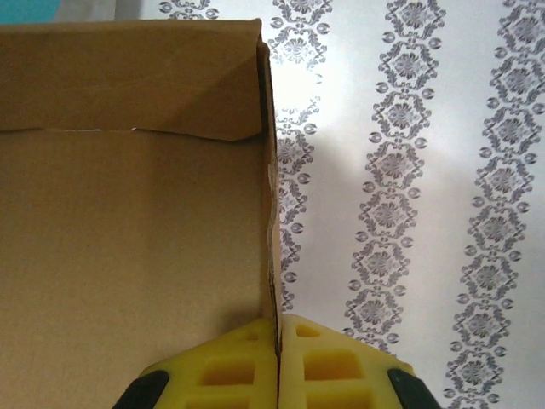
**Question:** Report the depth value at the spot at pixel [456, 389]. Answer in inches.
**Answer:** 16.3 in

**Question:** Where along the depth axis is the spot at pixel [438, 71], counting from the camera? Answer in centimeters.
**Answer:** 39.9 cm

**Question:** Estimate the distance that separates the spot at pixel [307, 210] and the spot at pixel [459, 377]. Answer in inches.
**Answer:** 11.1 in

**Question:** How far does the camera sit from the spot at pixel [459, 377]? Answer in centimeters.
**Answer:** 41.2 cm

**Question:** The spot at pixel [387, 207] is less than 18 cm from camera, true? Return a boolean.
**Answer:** false

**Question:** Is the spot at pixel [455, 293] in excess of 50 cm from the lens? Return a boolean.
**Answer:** false

